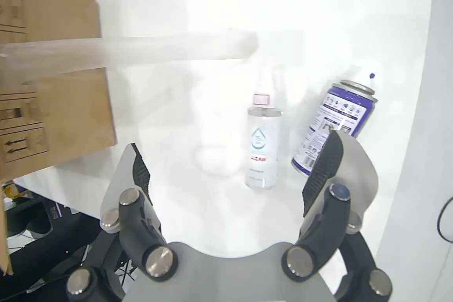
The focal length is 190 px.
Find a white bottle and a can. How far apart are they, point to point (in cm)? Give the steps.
White bottle: pixel (264, 115), depth ≈ 20.0 cm
Can: pixel (347, 107), depth ≈ 16.2 cm
Gap in the image plane ≈ 6.8 cm
Depth gap = 20.0 - 16.2 = 3.8 cm
Total distance = √(gap in the image plane² + depth gap²) = √(6.8² + 3.8²) = 7.8 cm
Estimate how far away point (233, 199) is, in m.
0.285
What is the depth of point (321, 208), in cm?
7.1
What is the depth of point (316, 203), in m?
0.077
